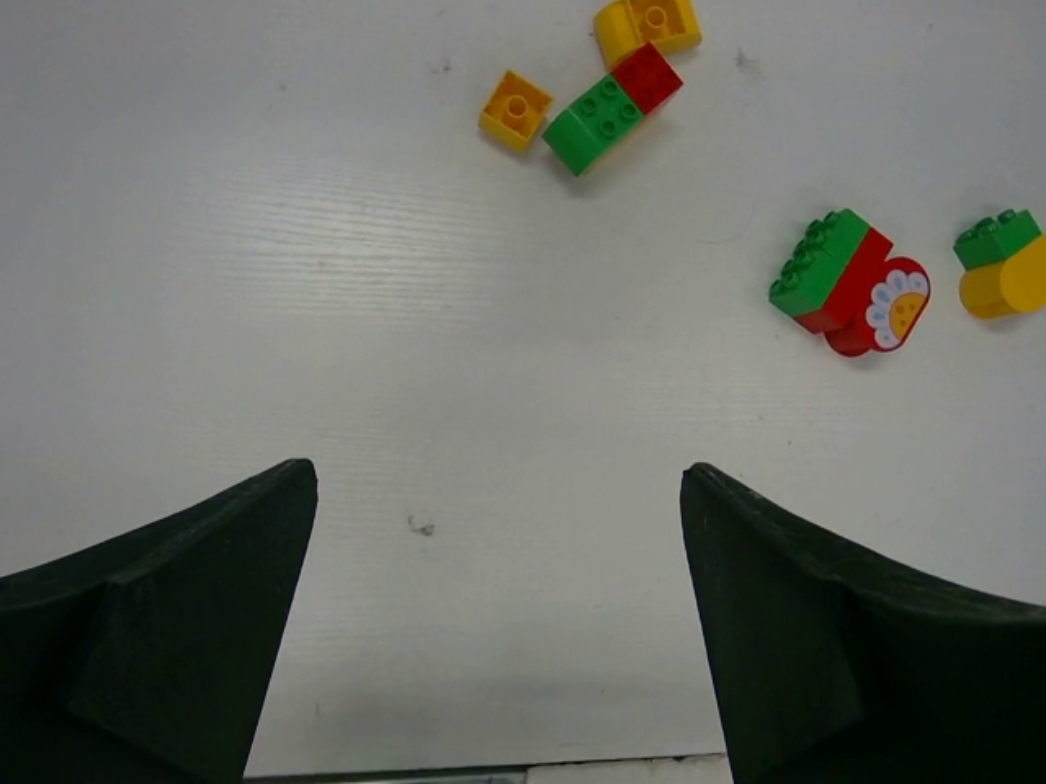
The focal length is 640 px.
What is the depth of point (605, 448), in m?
0.385
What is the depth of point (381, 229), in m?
0.369
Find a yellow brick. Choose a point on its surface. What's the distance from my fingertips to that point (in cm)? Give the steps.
Where the fingertips would meet: pixel (493, 474), depth ≈ 14.9 cm
Yellow brick: pixel (514, 113), depth ≈ 37.3 cm
Forward = object depth - fingertip depth = 37.3 - 14.9 = 22.4 cm
Right of the fingertips ≈ 0.4 cm
Down from the fingertips ≈ -18.6 cm
Distance = √(forward² + right² + down²) = √(22.4² + 0.4² + (-18.6)²) = 29.1 cm
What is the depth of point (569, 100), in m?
0.387
